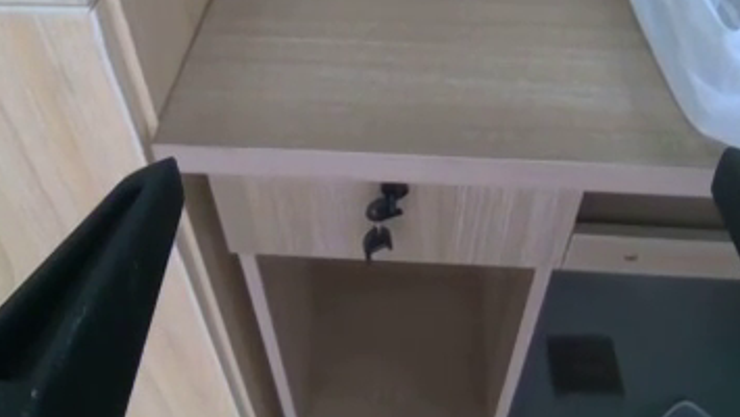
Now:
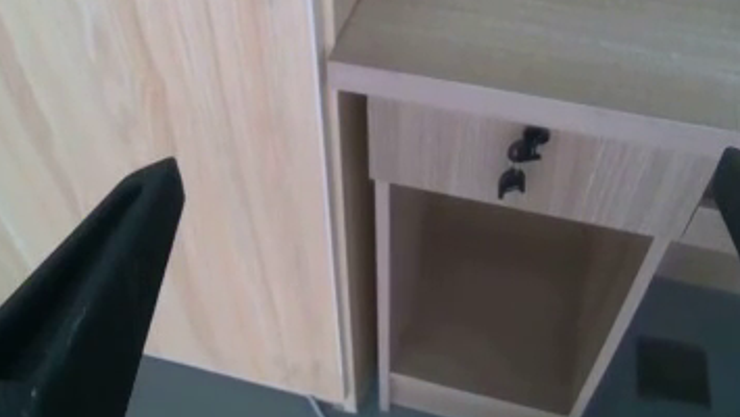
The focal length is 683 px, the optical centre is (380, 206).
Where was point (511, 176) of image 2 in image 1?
[375, 235]
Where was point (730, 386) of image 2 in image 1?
[639, 371]
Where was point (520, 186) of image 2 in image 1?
[387, 243]
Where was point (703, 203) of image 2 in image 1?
[578, 231]
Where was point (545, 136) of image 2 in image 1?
[403, 190]
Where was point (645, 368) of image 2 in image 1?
[556, 366]
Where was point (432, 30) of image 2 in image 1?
[266, 90]
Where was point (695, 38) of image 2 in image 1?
[541, 62]
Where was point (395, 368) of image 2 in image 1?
out of view
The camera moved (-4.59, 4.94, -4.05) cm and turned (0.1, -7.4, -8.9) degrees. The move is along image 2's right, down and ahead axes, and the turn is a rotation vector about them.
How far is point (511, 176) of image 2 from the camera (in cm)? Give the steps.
Match in image 1: (375, 235)
Lens distortion: small
With the camera's turn undone = (375, 235) rotated by (-0.1, 7.4, 8.9) degrees = (459, 242)
Shift in y = 242 - 176 = 66 px
Pixels from centre = 242 - 206 = 36 px
Depth = (focal length · move down - pixels from centre · move ahead) / shift = (683 · 4.94 - 36 · (-4.05)) / 66 = (3374.02 - (-145.8)) / 66 = 3519.82 / 66 = 53.3 cm
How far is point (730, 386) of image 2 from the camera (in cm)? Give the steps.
Match in image 1: (639, 371)
Lens distortion: small
With the camera's turn undone = (639, 371) rotated by (-0.1, 7.4, 8.9) degrees = (714, 429)
Shift in y = 429 - 386 = 43 px
Pixels from centre = 429 - 206 = 223 px
Depth = (focal length · move down - pixels from centre · move ahead) / shift = (683 · 4.94 - 223 · (-4.05)) / 43 = (3374.02 - (-903.15)) / 43 = 4277.17 / 43 = 99.5 cm
